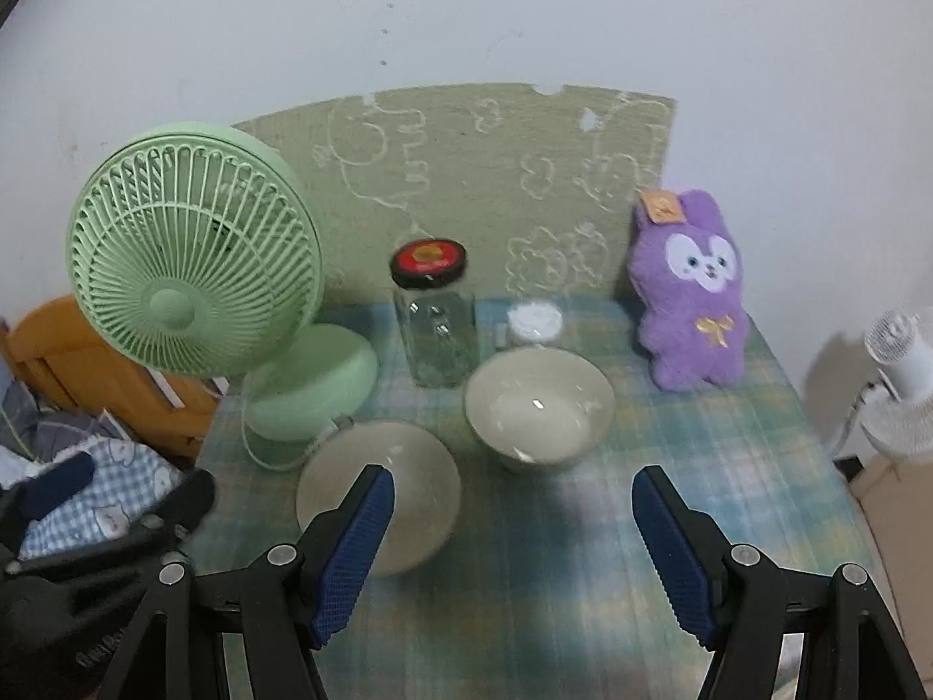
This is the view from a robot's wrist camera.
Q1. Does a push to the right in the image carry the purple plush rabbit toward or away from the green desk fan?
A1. away from

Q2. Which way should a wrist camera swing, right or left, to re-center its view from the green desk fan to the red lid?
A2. right

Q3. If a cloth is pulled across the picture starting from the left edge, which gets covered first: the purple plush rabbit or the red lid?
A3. the red lid

